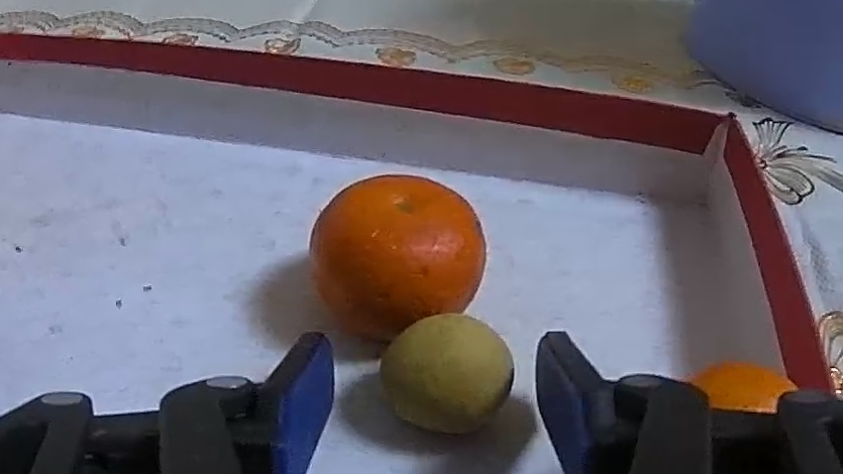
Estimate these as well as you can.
### To shift a digital zoom from framing the small orange at (745, 388) to framing the yellow fruit at (446, 372), which horizontal direction must the view pan in the image, left or right?
Left.

### If this shot were displayed unmirrored, unlike a selfie preview, is the yellow fruit at (446, 372) on the left or right of the small orange at (745, 388)?
Left.

